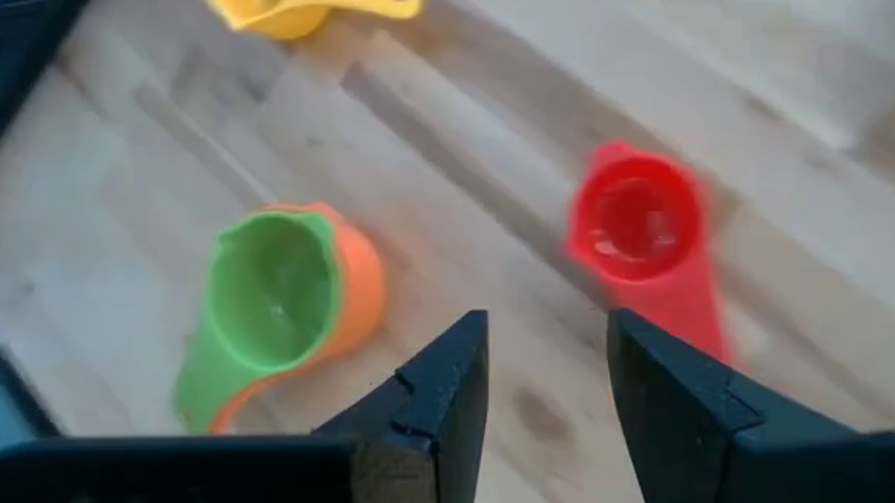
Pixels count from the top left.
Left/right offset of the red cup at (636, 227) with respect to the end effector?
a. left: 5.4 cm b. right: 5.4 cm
b

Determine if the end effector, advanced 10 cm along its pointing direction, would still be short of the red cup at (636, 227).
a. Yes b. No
a

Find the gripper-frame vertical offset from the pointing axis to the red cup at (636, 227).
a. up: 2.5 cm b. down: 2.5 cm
b

